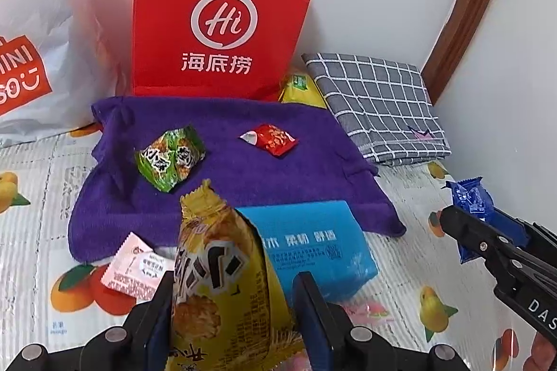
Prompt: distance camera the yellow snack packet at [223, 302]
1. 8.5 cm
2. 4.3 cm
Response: 1.

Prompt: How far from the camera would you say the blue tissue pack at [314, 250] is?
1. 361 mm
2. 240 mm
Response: 2.

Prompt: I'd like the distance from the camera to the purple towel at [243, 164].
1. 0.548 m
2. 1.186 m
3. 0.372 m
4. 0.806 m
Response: 3.

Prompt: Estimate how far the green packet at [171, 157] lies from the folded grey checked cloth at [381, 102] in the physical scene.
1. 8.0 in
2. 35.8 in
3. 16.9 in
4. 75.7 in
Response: 3.

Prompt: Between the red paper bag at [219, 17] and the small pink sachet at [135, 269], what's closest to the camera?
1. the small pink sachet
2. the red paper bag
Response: 1.

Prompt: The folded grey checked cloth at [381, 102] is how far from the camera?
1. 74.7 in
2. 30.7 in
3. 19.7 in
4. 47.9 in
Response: 3.

